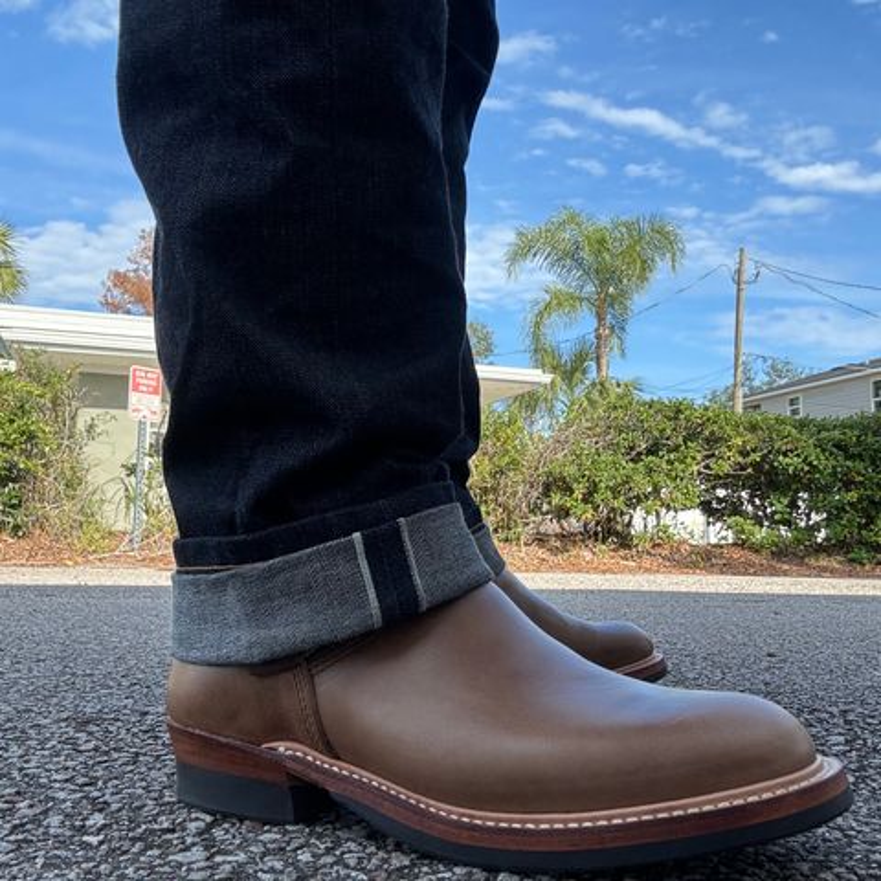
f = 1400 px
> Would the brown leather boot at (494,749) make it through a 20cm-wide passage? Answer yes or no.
yes
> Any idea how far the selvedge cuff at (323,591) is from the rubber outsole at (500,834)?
Close to 13.8cm.
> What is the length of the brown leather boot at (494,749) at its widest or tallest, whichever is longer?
around 30.8cm
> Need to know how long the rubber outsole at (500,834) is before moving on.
28.8cm.
